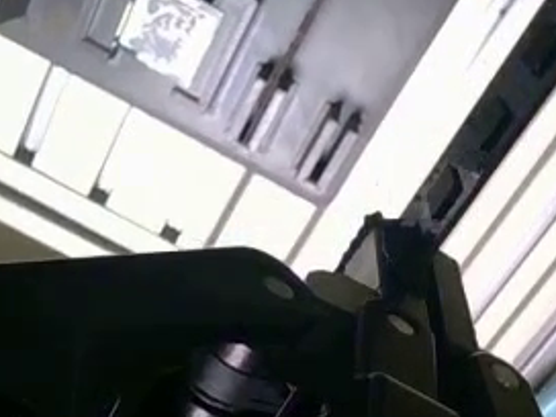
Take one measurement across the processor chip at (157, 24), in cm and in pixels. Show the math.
Real size ~ 3.6 cm
Opposite edges: (129, 9), (207, 50)
Size in the image = sqrt((207 - 129)**2 + (50 - 9)**2) = 88 px
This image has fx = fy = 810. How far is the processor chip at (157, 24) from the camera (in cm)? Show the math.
Depth = focal length * real size / size in the image = 810 * 3.6 / 88 = 33.1 cm
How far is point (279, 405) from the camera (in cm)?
10.8
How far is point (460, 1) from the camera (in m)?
0.356
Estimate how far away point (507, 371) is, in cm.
12.8
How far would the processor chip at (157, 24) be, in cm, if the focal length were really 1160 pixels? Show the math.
Depth = focal length * real size / size in the image = 1160 * 3.6 / 88 = 47.5 cm
